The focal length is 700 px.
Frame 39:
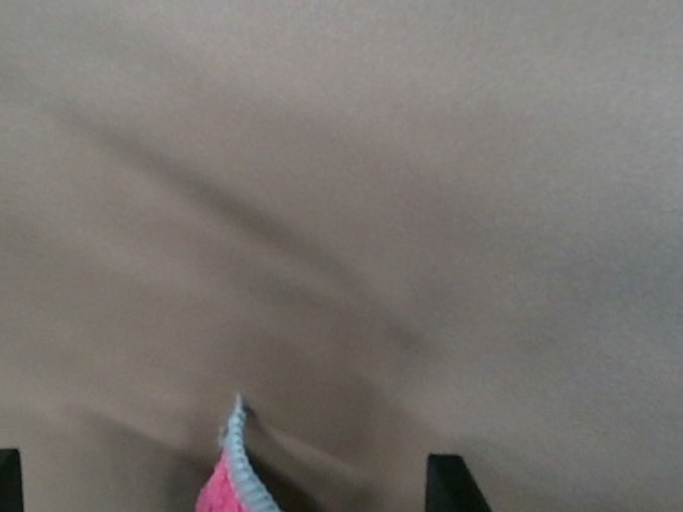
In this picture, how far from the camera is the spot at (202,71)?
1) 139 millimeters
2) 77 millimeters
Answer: 1
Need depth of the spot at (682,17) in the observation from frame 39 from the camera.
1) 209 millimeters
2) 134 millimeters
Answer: 2
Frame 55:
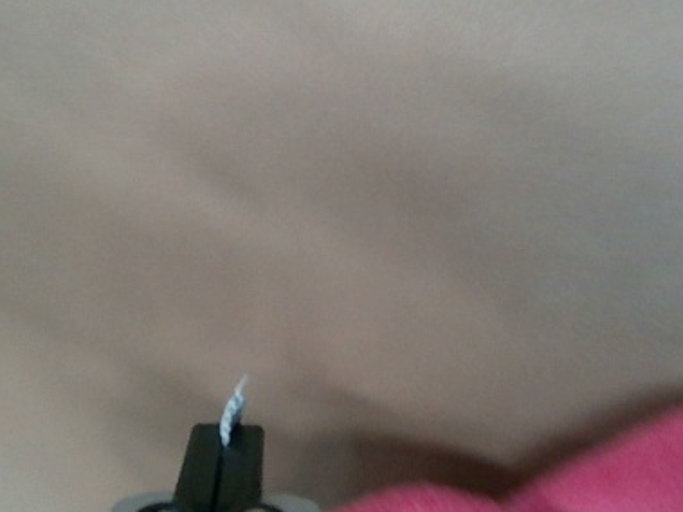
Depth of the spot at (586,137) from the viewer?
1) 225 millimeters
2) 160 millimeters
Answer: 2
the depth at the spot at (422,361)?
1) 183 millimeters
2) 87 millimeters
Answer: 1
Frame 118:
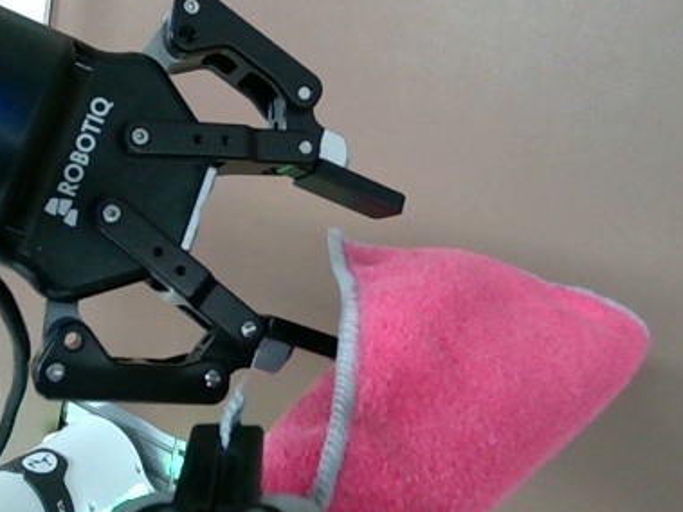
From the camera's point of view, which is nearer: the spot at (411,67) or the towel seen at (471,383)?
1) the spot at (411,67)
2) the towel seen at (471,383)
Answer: 2
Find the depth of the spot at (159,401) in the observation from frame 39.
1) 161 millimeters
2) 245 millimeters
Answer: 1
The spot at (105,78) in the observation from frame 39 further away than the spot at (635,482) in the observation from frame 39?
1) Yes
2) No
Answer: 2
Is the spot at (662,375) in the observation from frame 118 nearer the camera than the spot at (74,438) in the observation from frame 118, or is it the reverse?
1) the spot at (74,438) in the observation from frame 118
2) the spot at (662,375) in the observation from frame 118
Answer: 2
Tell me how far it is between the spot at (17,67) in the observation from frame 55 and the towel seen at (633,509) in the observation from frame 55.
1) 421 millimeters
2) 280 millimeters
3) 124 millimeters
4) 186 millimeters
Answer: 4
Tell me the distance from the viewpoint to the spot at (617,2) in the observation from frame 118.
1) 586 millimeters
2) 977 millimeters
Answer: 1
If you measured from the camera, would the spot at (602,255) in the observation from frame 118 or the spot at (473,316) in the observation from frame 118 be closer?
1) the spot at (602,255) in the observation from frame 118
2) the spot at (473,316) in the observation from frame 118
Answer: 2
